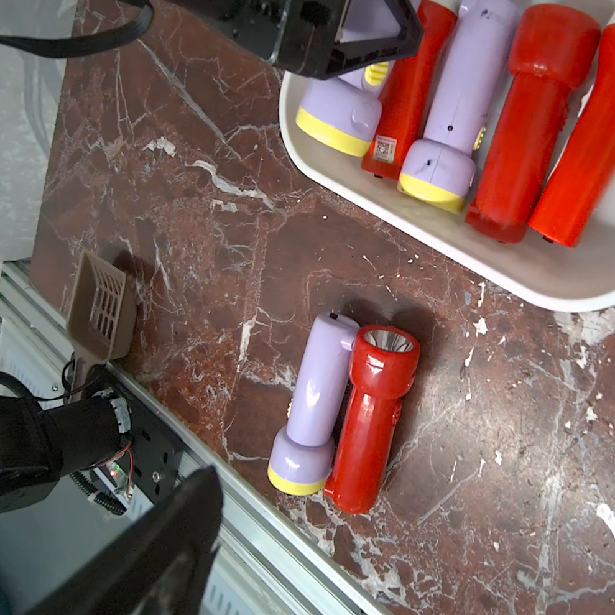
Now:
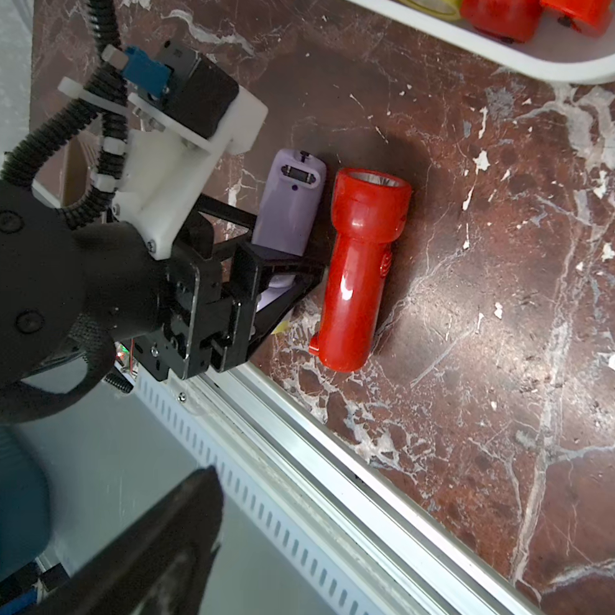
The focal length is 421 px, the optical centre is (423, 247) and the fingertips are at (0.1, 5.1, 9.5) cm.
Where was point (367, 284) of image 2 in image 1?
[379, 433]
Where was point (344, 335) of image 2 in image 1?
[357, 477]
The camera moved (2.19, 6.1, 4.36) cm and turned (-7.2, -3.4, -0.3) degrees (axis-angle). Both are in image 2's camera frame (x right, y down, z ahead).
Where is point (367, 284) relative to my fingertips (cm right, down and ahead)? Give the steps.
Match in image 1: (379, 433)
Lens distortion: small, but non-square pixels can throw off triangulation
Depth by eye ≈ 25.8 cm
Right of the camera ≈ -3.4 cm
Down from the camera ≈ 2.1 cm
Offset = (right, down, depth) - fingertips = (-3.4, 2.1, 25.8) - (0.1, 5.1, 9.5) = (-3.5, -3.0, 16.3) cm
Between the fingers? no
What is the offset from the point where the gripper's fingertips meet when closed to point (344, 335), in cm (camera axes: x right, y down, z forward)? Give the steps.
Match in image 1: (357, 477)
Lens distortion: small, but non-square pixels can throw off triangulation
Depth by eye ≈ 26.6 cm
Right of the camera ≈ -5.0 cm
Down from the camera ≈ 5.2 cm
Offset = (right, down, depth) - fingertips = (-5.0, 5.2, 26.6) - (0.1, 5.1, 9.5) = (-5.1, 0.1, 17.1) cm
Between the fingers? no
